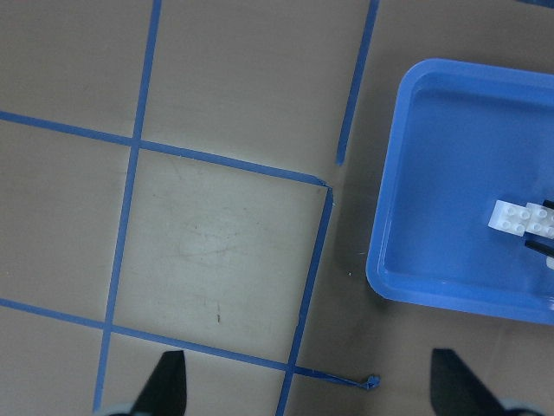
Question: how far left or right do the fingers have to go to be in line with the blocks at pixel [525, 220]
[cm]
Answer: 26.1 centimetres to the right

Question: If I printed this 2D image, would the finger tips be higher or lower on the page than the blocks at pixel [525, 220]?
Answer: lower

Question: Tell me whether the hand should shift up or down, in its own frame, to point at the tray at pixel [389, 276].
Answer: down

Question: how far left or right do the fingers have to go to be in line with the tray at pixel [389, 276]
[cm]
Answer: 11.8 centimetres to the right

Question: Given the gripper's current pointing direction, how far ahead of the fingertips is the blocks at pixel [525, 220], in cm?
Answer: ~28.7 centimetres

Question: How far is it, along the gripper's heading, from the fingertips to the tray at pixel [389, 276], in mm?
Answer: ~309 millimetres

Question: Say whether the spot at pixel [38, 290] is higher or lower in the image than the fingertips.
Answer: higher

